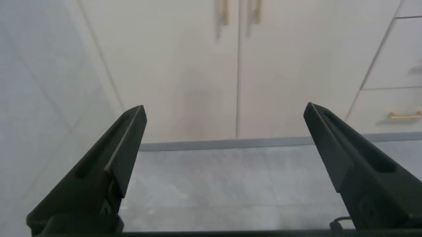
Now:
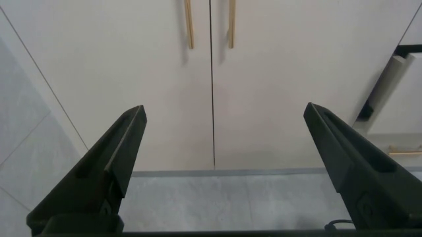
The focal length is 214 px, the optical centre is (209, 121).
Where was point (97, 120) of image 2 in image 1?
[142, 91]
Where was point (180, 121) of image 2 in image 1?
[211, 91]
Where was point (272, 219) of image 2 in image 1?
[289, 181]
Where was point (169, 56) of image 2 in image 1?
[207, 32]
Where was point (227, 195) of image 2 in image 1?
[247, 162]
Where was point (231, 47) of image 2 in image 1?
[258, 22]
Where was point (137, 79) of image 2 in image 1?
[179, 53]
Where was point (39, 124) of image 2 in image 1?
[95, 96]
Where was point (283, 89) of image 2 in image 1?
[298, 58]
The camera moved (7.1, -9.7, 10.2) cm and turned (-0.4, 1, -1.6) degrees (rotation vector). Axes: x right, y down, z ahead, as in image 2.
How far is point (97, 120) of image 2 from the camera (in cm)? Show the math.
Match in image 1: (142, 91)
Lens distortion: small
Without the rotation = (142, 91) rotated by (0.4, -1, 1.6) degrees = (139, 87)
Parallax in x = 139 - 97 = 42 px
Pixels from centre = 139 - 209 = -70 px
Depth = (focal length · move right - pixels from centre · move ahead) / parallax = (214 · 7.1 - (-70) · 10.2) / 42 = (1519.4 - (-714)) / 42 = 2233.4 / 42 = 53.2 cm
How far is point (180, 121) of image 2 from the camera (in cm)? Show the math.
Match in image 1: (211, 91)
Lens distortion: small
Without the rotation = (211, 91) rotated by (0.4, -1, 1.6) degrees = (208, 89)
Parallax in y = 89 - 121 = -32 px
Pixels from centre = 89 - 121 = -32 px
Depth = (focal length · move down - pixels from centre · move ahead) / parallax = (214 · (-9.7) - (-32) · 10.2) / (-32) = (-2075.8 - (-326.4)) / (-32) = -1749.4 / (-32) = 54.7 cm
